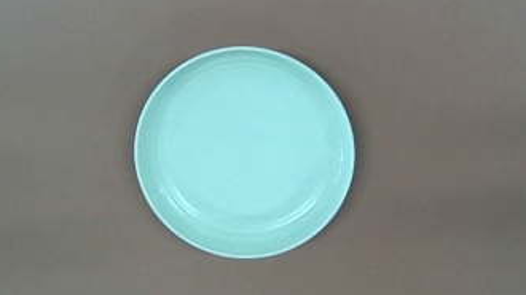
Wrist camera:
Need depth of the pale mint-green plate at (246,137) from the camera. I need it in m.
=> 0.574 m
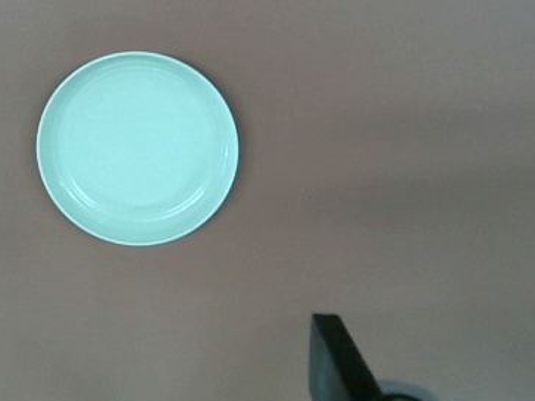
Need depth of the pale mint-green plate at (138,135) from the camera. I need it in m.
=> 0.578 m
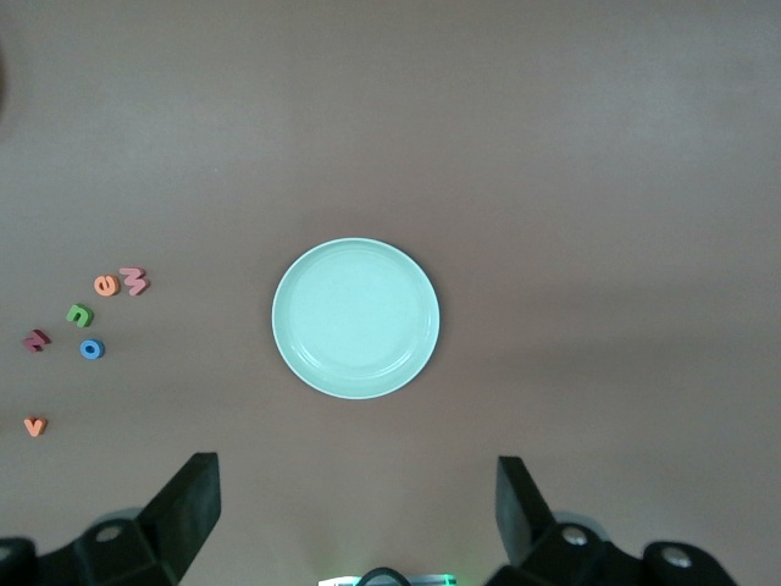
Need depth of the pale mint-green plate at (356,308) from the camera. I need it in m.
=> 0.578 m
